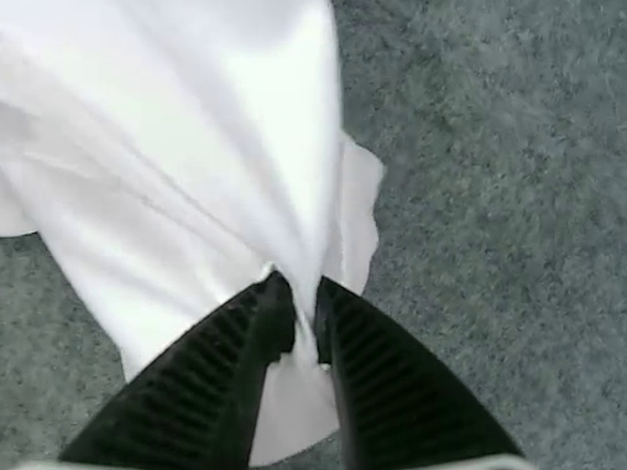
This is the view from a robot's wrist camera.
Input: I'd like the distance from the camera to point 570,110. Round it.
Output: 29 cm.
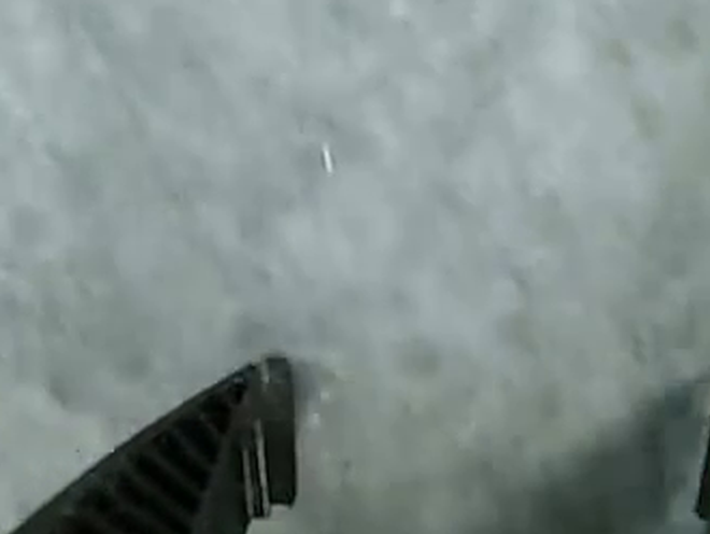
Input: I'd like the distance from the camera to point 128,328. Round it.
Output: 11 cm.
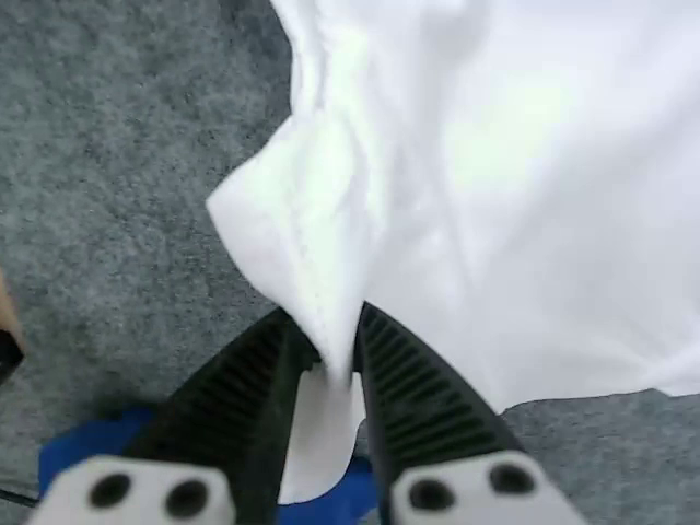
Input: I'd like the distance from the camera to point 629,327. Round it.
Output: 19 cm.
